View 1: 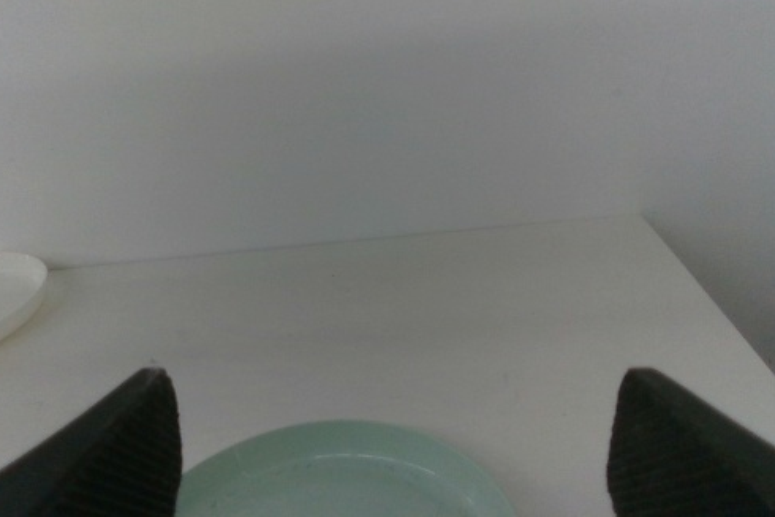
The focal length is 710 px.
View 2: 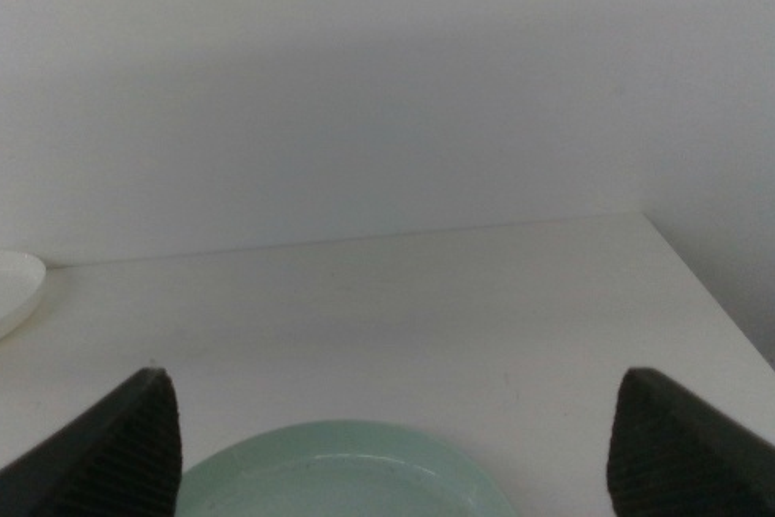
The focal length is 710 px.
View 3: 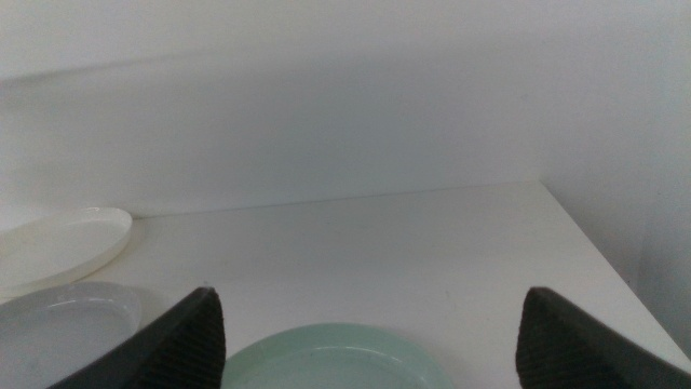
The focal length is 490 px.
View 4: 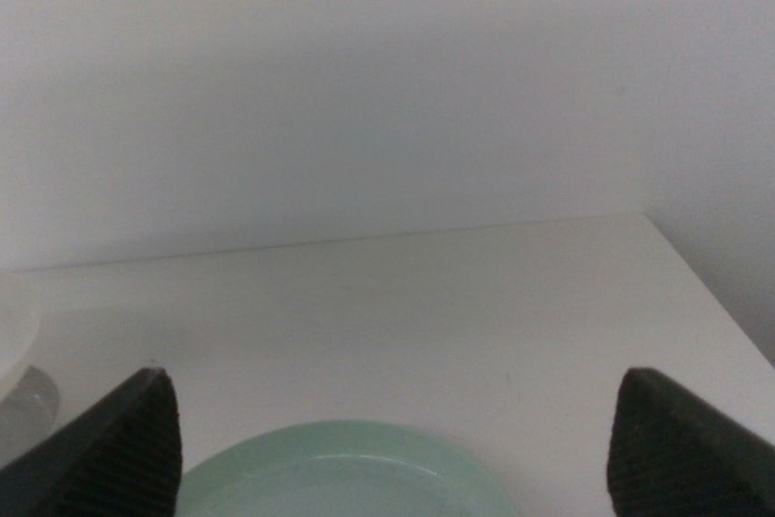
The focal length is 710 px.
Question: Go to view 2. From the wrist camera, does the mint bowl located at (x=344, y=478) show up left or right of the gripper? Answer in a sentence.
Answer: Relative to the gripper, the mint bowl located at (x=344, y=478) is on the left.

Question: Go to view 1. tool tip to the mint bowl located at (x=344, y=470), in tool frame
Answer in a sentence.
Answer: Relative to the jaws and in their own frame, the mint bowl located at (x=344, y=470) is 13 mm left, 177 mm down and 215 mm forward.

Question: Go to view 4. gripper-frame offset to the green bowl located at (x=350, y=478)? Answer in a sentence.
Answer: Your fingertips get to the green bowl located at (x=350, y=478) if you move the hand 9 mm left, 177 mm down and 208 mm forward.

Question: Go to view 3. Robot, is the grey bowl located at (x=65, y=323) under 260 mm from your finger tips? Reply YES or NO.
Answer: NO

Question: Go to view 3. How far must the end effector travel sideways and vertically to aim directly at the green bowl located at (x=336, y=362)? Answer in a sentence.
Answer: Pointing the fingers straight at the green bowl located at (x=336, y=362) calls for a shift of 12 mm left and 177 mm down.

